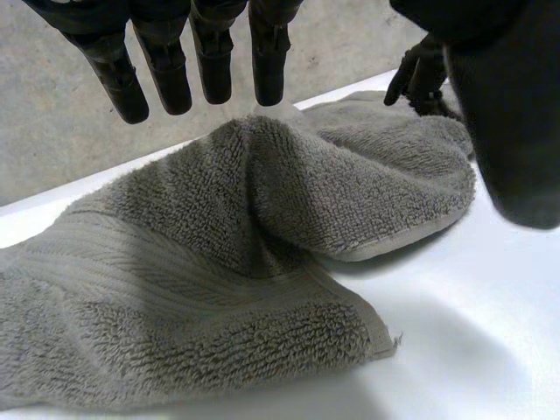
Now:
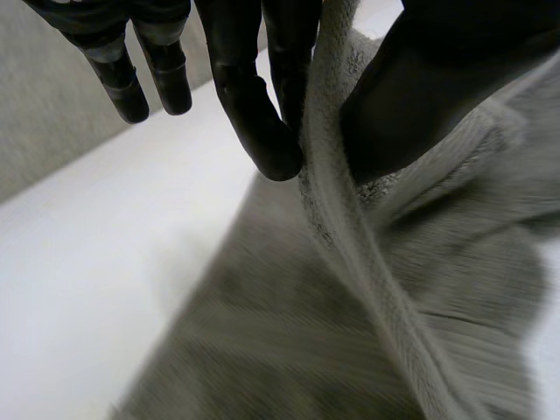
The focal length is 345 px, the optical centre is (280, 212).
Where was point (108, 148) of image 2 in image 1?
[140, 161]
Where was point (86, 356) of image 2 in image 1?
out of view
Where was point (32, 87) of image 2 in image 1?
[90, 98]
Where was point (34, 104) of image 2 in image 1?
[88, 113]
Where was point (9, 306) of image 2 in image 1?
out of view
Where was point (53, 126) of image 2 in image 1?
[99, 134]
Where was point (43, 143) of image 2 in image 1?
[87, 147]
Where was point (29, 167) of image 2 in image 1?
[70, 166]
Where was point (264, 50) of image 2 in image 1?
[308, 99]
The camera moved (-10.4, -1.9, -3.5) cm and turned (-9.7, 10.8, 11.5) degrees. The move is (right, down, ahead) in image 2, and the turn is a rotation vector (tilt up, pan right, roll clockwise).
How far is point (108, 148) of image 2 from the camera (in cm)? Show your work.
Same point in image 1: (140, 161)
Lens distortion: small
Without the rotation = (140, 161) rotated by (9.7, -10.8, -11.5) degrees = (35, 131)
Disparity in x = 35 - 108 = -73 px
Pixels from centre = 35 - 280 = -245 px
Depth = (focal length × move right - pixels from centre × move ahead) / disparity = (345 × (-10.4) - (-245) × (-3.5)) / (-73) = (-3588 - 857.5) / (-73) = -4445.5 / (-73) = 60.9 cm
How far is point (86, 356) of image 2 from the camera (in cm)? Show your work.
Same point in image 1: out of view, so can't triangulate
Estimated depth ≈ 25.0 cm
